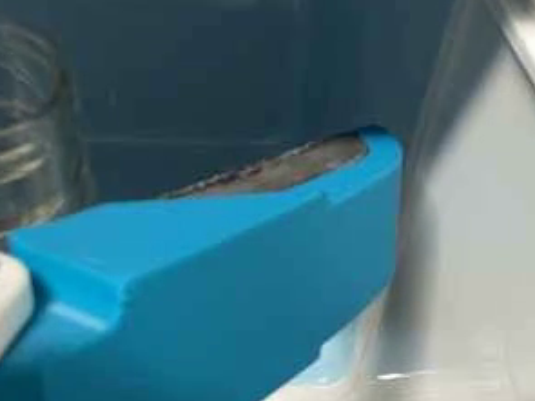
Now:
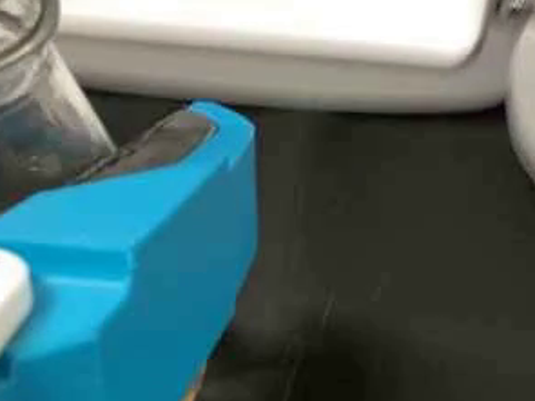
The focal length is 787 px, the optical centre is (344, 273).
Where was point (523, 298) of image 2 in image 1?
out of view
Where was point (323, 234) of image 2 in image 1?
out of view
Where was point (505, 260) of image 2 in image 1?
out of view
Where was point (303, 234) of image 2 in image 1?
out of view
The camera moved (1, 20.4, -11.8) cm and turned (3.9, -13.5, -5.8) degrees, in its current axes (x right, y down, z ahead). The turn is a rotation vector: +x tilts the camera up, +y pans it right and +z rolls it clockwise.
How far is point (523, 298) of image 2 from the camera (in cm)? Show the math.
Match in image 1: out of view, so can't triangulate
Estimated depth: about 27.6 cm
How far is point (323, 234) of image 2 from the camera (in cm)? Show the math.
Match in image 1: out of view, so can't triangulate
Estimated depth: about 29.2 cm
